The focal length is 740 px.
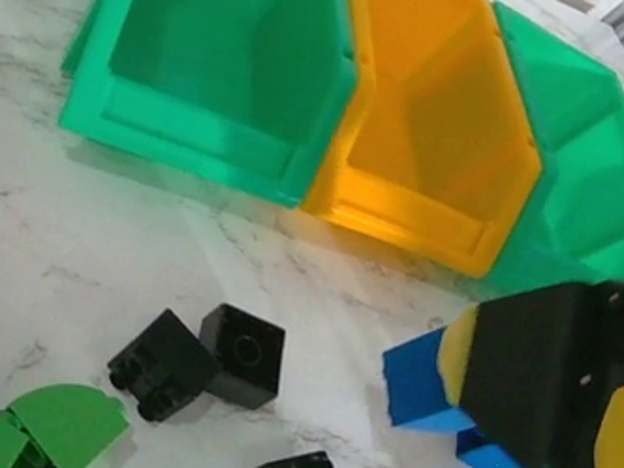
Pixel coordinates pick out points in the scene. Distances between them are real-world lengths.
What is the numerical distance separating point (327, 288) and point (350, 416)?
6.5cm

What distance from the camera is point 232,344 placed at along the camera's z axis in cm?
30.0

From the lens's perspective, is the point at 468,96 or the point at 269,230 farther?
the point at 468,96

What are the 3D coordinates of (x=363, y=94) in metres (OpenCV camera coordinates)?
(0.024, -0.065, 0.345)

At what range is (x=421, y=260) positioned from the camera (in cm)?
43.7

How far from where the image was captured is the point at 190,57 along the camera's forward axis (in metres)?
0.402

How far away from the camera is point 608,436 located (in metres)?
0.100

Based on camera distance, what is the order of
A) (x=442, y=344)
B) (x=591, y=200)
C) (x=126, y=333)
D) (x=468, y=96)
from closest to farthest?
(x=442, y=344), (x=126, y=333), (x=468, y=96), (x=591, y=200)

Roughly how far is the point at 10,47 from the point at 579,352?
0.273 meters

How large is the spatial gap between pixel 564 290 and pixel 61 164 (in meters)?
0.211

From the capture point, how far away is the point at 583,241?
0.488m

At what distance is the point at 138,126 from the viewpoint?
1.023 feet

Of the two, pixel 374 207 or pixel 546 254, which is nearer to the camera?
pixel 374 207

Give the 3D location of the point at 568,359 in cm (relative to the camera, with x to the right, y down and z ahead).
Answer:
(7.5, 3.7, 23.0)

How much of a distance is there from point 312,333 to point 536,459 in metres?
0.147

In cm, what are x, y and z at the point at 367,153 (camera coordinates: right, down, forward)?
(3.3, -4.9, 45.2)

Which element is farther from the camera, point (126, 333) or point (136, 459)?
point (126, 333)

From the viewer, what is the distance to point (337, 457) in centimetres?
33.2

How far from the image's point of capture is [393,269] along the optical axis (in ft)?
1.372

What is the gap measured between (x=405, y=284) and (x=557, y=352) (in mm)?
188

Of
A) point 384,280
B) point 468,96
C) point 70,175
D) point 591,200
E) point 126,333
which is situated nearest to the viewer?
point 126,333

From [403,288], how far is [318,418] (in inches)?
4.12

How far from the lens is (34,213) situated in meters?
0.298
